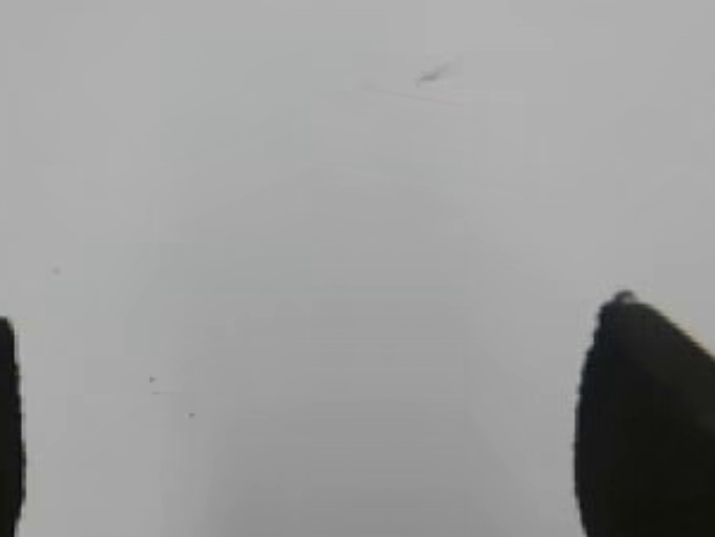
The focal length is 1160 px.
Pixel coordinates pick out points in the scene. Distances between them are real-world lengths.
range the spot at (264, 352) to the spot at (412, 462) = 3 cm
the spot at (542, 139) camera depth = 25 cm
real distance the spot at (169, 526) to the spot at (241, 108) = 9 cm
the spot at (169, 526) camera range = 21 cm
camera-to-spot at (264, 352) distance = 23 cm
